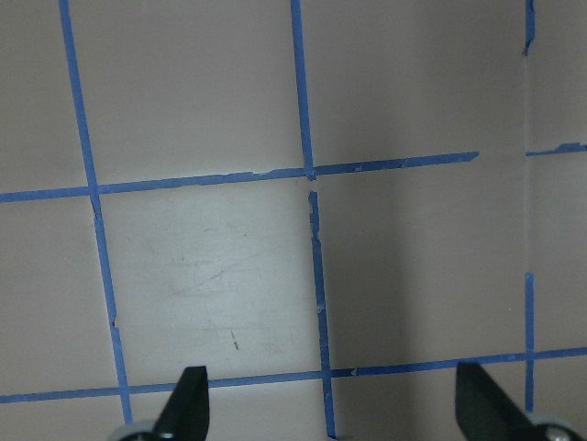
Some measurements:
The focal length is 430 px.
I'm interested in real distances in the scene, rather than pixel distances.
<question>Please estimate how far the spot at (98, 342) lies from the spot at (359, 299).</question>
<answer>31.0 centimetres</answer>
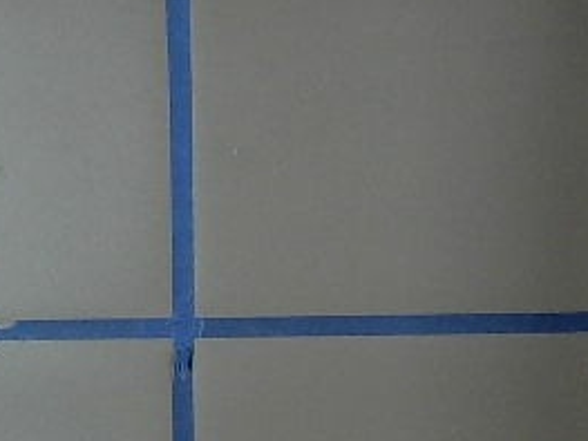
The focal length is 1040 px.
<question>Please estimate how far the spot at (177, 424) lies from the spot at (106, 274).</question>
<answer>8.5 centimetres</answer>
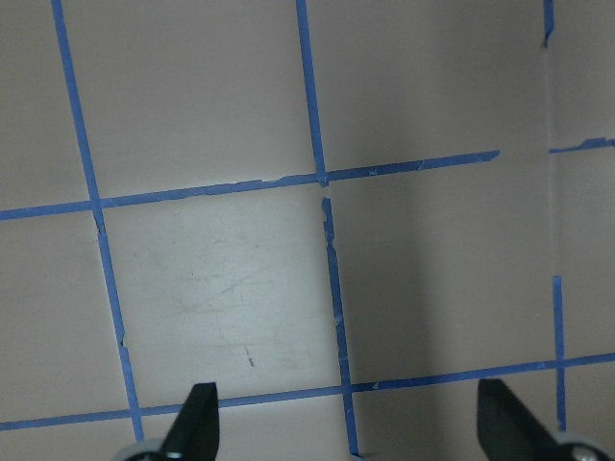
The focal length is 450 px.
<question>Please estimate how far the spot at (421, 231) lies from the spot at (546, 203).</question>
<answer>13.5 centimetres</answer>
